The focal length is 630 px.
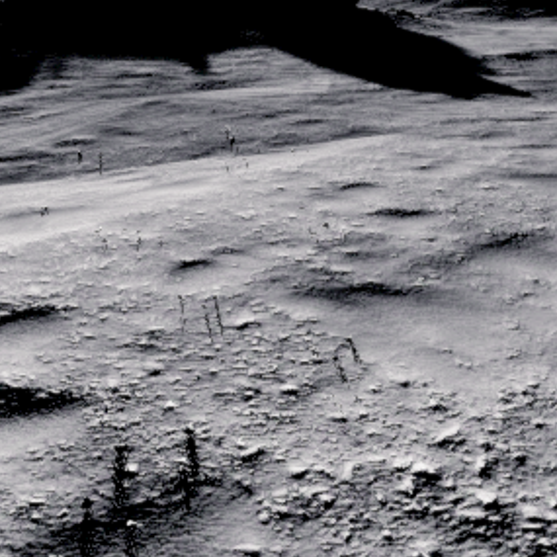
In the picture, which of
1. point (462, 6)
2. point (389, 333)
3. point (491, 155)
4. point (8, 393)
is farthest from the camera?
point (462, 6)

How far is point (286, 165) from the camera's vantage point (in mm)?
8224

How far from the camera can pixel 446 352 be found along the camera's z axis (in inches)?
147

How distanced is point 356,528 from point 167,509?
77 centimetres

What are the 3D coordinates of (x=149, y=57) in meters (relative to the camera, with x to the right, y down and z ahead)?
(-4.20, -7.24, 21.11)

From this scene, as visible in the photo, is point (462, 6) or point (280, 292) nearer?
point (280, 292)

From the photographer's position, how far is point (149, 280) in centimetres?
473

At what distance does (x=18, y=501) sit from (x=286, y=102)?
12.0m

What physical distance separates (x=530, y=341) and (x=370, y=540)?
2.04 meters

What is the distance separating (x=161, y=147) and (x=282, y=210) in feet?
17.9

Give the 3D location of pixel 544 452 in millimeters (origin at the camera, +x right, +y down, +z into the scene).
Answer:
(1249, 818, 2854)

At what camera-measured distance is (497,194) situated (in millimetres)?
6812

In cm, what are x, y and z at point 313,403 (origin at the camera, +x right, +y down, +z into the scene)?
(19, 66, 323)

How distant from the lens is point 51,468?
9.08ft

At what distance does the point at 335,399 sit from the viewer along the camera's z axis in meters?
3.27

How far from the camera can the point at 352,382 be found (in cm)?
343

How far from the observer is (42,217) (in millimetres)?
6616

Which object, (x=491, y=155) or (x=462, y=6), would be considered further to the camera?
(x=462, y=6)

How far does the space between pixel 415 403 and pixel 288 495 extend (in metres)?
0.97

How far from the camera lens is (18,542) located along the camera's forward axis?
237cm

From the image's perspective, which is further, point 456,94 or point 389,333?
point 456,94

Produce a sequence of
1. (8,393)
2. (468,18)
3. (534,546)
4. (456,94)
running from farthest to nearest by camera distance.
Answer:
(468,18)
(456,94)
(8,393)
(534,546)

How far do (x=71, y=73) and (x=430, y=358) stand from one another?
1884 cm
